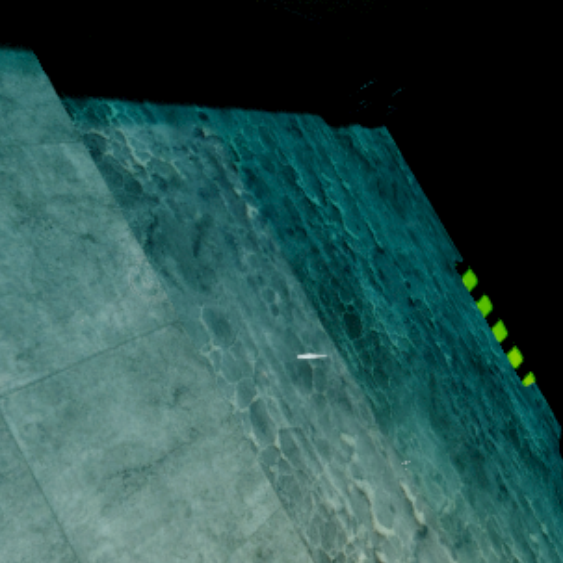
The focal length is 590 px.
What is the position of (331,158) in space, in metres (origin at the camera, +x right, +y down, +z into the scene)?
(0.64, -1.59, 7.94)

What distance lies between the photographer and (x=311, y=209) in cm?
679

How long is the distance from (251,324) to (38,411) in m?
2.46

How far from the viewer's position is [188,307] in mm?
4427

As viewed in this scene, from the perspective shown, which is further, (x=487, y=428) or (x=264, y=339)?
(x=487, y=428)

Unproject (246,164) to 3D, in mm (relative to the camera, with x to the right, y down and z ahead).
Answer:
(-374, -1181, 6135)

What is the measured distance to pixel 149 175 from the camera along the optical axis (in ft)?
15.8

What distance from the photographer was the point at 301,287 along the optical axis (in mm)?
5827

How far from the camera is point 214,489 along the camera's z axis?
10.3 ft

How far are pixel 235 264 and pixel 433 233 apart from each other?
540cm

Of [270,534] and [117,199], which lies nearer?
[270,534]

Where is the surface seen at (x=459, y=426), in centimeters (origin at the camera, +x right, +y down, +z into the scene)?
(208, 172, 706)

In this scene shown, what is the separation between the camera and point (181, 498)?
2.97 meters

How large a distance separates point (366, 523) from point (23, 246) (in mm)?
3494

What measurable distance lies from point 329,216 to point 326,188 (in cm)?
47

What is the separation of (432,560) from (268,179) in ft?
13.2

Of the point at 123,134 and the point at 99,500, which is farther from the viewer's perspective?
the point at 123,134

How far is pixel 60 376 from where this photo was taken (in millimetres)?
2801

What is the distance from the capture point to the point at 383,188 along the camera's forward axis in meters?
8.92

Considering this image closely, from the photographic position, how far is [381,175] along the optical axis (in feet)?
29.9

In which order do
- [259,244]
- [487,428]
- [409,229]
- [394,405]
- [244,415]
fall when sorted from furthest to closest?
[409,229], [487,428], [394,405], [259,244], [244,415]

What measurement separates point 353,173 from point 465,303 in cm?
275

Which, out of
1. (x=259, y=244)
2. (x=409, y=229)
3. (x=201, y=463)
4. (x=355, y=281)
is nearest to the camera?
(x=201, y=463)
